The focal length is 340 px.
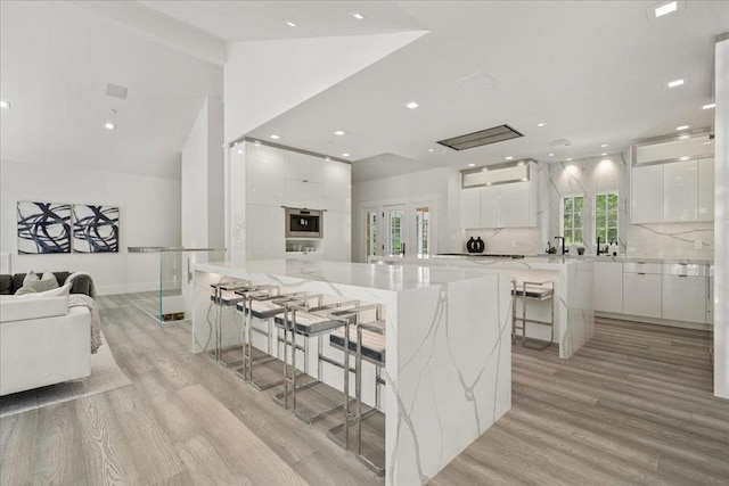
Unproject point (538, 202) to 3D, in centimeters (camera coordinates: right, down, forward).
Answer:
(309, -73, 604)

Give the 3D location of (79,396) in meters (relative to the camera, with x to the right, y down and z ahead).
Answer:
(-2.15, 1.16, 2.56)

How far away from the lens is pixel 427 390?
165 cm

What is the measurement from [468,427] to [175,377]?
243 cm

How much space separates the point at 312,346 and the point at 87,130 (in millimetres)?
6178

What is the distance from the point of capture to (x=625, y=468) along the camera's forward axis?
172cm

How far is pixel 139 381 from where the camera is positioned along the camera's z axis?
111 inches

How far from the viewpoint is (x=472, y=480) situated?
1643mm

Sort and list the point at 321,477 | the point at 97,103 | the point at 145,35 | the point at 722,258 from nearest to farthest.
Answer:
the point at 321,477 → the point at 722,258 → the point at 145,35 → the point at 97,103

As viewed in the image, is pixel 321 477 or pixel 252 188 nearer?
pixel 321 477

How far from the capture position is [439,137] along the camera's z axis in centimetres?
476

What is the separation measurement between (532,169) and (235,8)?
505cm

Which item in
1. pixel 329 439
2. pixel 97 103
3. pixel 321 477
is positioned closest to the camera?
pixel 321 477

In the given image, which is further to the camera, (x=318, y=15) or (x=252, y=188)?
(x=252, y=188)

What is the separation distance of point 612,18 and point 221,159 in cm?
567

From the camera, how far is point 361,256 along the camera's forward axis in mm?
8812

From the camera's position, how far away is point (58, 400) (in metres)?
2.51

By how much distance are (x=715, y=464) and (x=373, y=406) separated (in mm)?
1857

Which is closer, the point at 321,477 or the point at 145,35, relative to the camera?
the point at 321,477

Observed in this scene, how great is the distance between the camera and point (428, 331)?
1646 millimetres

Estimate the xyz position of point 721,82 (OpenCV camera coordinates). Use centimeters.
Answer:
(256, -115, 244)

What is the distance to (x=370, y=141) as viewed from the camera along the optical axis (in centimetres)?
502

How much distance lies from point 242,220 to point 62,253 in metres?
4.78
